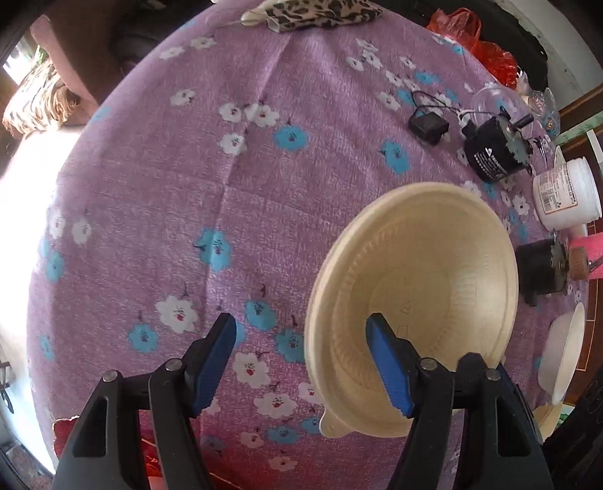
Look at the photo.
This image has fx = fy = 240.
### Locate a small black adapter with one point. It may not be in the frame, in which case answer "N/A".
<429, 127>

### How far does the camera sit from the spot at pixel <367, 298>?
Estimated at 138 mm.

### From the camera, how far is the purple flowered tablecloth at pixel <225, 210>? It may not be in the frame, in which case answer "N/A".
Around 140 mm.

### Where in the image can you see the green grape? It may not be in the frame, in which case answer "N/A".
N/A

